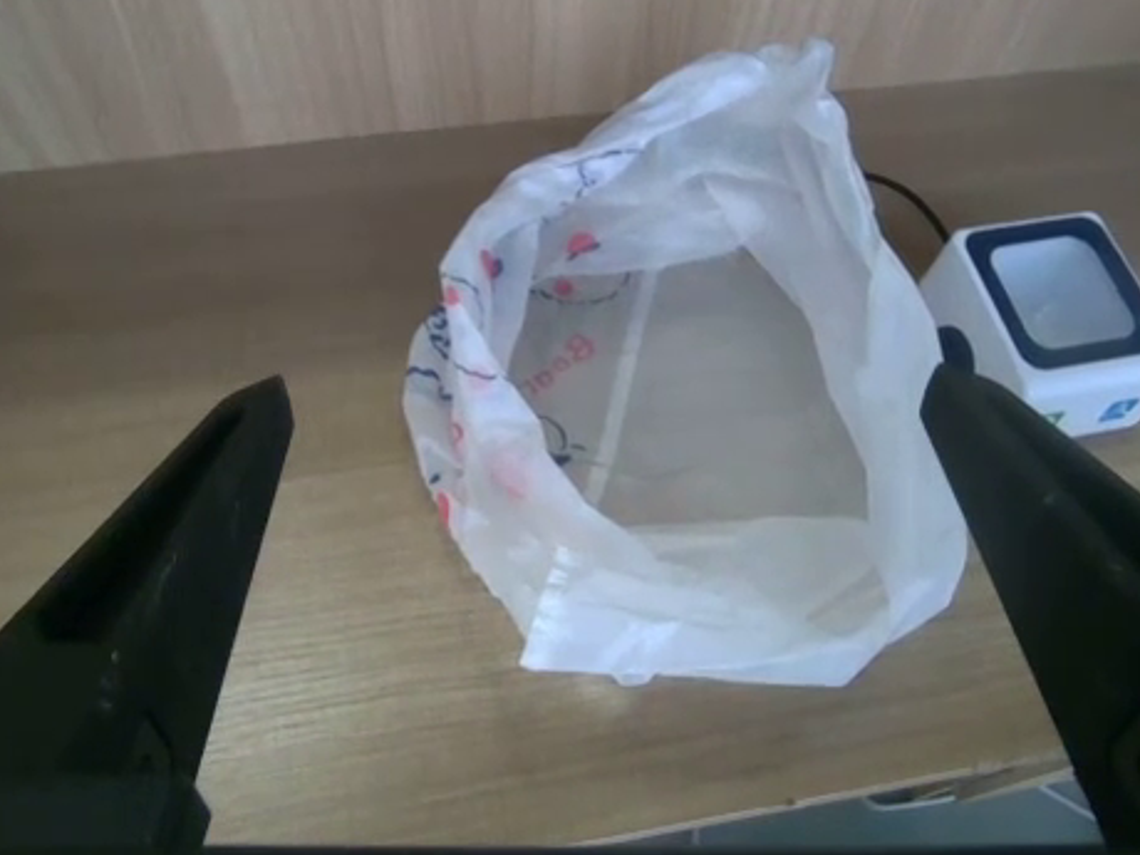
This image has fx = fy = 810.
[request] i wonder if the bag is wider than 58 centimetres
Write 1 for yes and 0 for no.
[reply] 0
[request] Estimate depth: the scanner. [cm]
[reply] about 41.5 centimetres
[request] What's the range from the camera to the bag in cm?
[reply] about 42.6 centimetres
